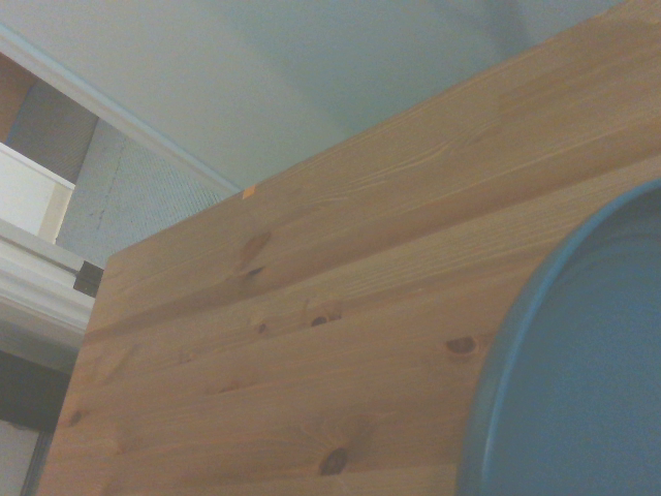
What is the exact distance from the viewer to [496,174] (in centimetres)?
52.8

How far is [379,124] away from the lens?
0.67 meters

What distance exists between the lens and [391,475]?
0.46 meters

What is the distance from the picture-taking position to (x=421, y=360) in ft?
1.61

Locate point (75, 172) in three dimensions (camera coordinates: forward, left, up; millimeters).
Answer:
(3598, 1437, 476)

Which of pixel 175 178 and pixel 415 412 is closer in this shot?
pixel 415 412

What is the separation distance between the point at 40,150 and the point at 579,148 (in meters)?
4.39

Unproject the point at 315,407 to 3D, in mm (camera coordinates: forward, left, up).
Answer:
(543, 10, -132)

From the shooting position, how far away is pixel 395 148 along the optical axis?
63.2cm

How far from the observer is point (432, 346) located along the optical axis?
491 mm

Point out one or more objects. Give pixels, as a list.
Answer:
- plate [584, 372]

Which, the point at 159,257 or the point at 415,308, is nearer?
the point at 415,308

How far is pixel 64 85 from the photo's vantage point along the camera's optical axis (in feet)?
3.56

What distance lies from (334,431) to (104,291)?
532mm

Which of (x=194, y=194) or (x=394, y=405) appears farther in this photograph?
(x=194, y=194)

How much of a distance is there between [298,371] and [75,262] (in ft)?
5.63

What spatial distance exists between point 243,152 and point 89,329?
0.46 metres

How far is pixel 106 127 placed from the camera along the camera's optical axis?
11.774ft
